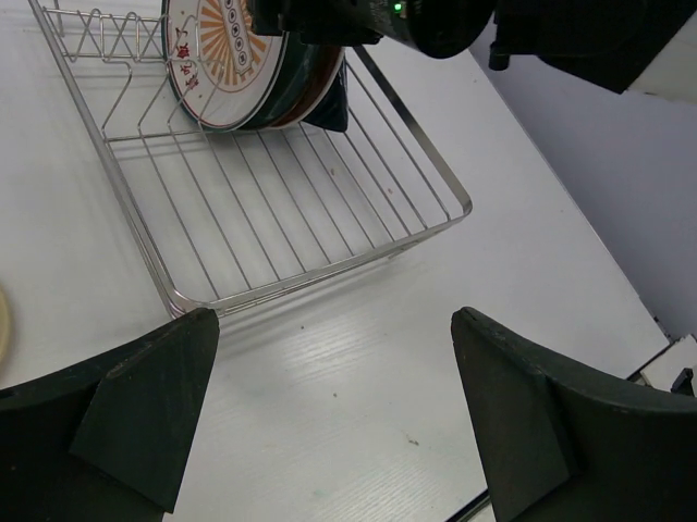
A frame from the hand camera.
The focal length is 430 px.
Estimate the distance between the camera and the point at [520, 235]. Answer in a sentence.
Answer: It's about 63.1 centimeters away.
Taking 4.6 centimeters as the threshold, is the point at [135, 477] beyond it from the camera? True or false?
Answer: true
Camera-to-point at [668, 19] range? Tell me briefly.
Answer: Somewhere near 16.9 centimeters.
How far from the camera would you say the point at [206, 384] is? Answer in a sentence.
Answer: It's roughly 14.0 centimeters from the lens.
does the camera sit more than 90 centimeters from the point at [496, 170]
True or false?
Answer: false
